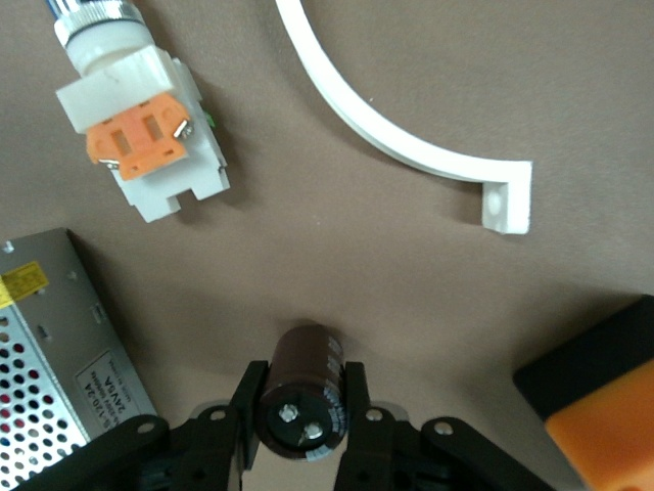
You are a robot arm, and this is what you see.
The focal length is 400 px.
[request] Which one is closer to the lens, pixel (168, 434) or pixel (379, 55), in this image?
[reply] pixel (168, 434)
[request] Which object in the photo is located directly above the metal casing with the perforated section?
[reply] The white and orange part
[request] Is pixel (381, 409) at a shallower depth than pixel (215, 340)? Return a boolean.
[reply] True
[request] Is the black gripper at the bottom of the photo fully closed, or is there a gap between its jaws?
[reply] There is a gap between its jaws
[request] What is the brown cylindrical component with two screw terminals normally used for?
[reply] It is normally used to store electrical charge in a circuit.
